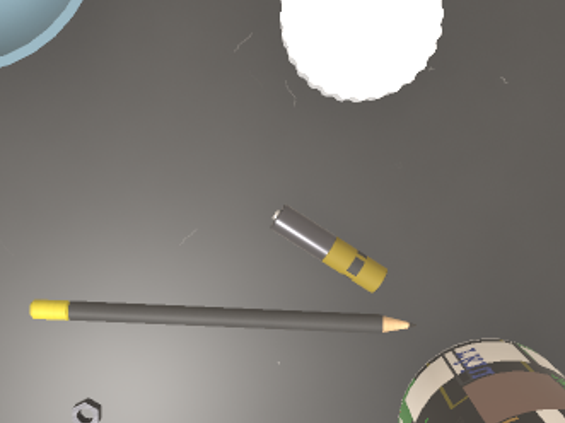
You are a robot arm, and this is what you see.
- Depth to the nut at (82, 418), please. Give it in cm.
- 26.2 cm.
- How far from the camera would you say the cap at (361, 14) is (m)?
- 0.224 m.
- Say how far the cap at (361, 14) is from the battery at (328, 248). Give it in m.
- 0.077 m.
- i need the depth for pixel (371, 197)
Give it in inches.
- 9.9 in.
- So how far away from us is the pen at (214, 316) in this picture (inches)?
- 9.9 in.
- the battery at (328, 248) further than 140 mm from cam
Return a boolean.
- True
